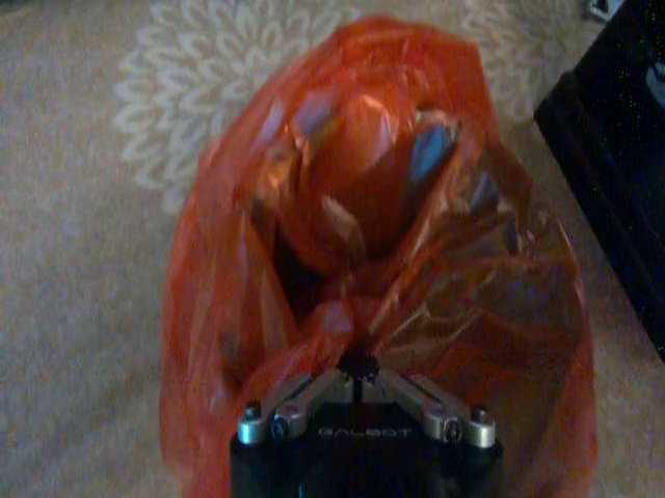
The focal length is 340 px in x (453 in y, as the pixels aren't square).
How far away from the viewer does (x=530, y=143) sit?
0.577 metres

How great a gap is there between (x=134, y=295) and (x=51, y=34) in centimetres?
36.5

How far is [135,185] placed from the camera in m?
0.468

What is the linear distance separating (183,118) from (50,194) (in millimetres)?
189

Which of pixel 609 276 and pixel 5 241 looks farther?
pixel 609 276

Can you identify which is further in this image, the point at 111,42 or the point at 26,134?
the point at 111,42

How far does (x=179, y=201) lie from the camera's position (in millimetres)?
469

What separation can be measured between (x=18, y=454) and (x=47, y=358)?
0.252 ft

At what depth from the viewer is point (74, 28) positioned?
53.1 cm

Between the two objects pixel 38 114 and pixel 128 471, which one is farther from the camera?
pixel 38 114

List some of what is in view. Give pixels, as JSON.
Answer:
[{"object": "garbage bag", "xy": [374, 270]}]

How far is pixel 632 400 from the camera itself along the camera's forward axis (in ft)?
1.523

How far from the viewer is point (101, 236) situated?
1.450 ft

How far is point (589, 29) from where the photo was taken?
0.687m

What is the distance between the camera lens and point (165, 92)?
0.517 meters

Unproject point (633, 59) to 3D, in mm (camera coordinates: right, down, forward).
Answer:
(404, -200, 458)

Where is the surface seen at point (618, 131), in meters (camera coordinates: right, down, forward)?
(0.410, -0.135, 0.488)

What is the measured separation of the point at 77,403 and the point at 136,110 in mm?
314
